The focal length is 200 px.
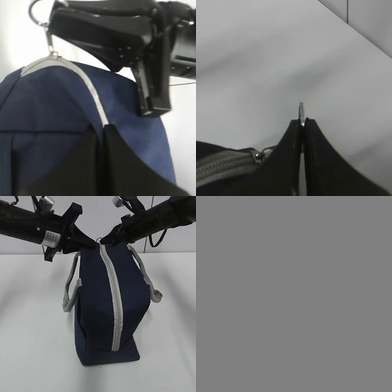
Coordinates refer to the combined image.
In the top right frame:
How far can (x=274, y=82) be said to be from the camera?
36.4cm

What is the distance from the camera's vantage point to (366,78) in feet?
1.080

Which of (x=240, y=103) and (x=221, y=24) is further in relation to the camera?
(x=221, y=24)

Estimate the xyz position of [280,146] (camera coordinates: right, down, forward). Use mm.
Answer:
(-6, 21, 88)

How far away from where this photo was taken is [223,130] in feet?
1.071

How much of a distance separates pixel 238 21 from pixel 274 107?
28.0 centimetres

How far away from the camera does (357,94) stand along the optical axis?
0.315 m

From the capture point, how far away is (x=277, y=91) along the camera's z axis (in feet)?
1.148

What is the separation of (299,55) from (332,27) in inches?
3.97

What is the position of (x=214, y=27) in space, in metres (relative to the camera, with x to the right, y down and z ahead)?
(-0.193, -0.172, 0.501)

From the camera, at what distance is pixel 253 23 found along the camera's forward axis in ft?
1.581

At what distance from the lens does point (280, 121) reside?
314 millimetres

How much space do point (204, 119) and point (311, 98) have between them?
18.2cm

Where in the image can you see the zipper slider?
[257,155]

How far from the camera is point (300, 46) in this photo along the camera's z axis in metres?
0.405

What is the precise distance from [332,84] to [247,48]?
0.674ft
